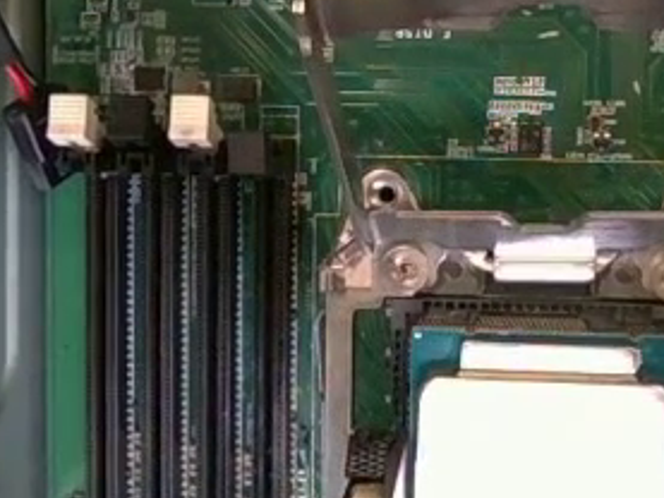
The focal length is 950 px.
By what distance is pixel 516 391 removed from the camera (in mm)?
150

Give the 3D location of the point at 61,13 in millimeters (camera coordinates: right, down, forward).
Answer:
(-49, -43, 177)

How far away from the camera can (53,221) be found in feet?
0.586

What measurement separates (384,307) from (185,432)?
0.142 feet

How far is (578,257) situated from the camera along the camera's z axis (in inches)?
6.22

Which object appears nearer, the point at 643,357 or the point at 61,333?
the point at 643,357

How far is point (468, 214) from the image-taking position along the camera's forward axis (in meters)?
0.162

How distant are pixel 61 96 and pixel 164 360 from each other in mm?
51

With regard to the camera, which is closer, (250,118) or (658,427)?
(658,427)

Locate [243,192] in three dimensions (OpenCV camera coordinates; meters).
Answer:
(-0.015, -0.010, 0.171)

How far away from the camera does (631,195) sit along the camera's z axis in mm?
161

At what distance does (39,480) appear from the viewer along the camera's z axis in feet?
0.611

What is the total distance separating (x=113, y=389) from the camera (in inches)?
7.11

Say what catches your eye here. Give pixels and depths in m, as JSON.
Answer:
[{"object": "socket", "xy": [545, 314], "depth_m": 0.159}, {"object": "cpu", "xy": [540, 496], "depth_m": 0.147}]

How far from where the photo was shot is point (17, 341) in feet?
0.584

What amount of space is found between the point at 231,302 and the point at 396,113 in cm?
4.5
